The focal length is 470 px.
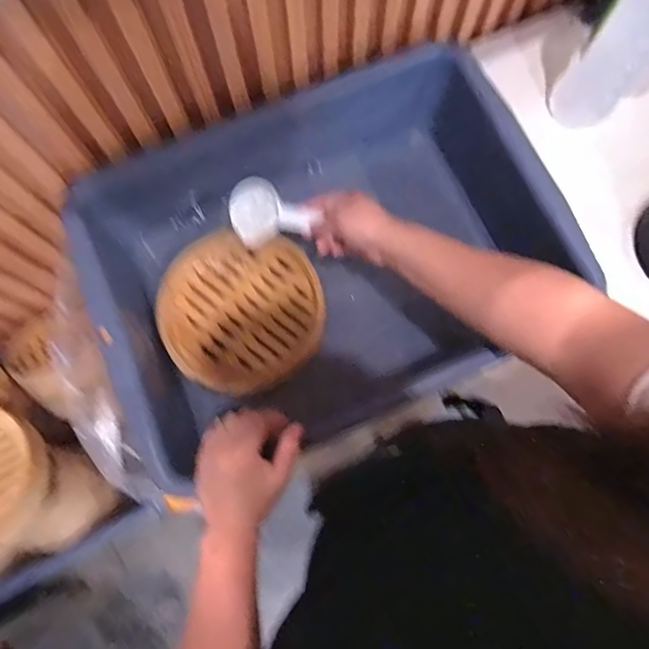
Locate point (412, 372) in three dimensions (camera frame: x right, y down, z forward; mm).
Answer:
(119, 64, 639)

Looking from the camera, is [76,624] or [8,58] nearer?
[8,58]

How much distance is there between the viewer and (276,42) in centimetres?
52.8

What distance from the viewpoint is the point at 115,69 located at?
0.469m

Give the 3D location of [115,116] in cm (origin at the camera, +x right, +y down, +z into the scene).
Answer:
(-22.7, -22.6, 51.5)

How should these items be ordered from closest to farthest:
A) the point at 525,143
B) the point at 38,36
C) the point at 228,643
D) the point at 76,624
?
the point at 228,643 < the point at 38,36 < the point at 525,143 < the point at 76,624

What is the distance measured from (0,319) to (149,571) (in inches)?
34.60

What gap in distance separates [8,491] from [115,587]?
0.792 meters

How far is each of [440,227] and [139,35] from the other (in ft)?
1.435

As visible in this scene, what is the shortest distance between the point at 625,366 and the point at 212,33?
1.596ft

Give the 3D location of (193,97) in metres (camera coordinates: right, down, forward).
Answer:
(-0.150, -0.261, 0.544)

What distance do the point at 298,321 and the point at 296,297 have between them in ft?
0.105

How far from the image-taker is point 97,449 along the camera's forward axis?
2.103 feet

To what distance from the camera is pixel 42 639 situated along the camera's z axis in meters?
1.151

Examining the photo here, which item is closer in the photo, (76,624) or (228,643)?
(228,643)

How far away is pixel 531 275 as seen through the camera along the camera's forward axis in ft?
1.316

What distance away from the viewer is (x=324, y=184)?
708mm

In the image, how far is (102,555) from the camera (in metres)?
1.269

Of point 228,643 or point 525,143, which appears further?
point 525,143

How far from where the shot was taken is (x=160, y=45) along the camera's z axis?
1.524ft

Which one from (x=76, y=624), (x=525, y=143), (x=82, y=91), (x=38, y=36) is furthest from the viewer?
(x=76, y=624)

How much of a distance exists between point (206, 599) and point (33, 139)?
483 millimetres

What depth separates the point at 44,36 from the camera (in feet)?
1.350
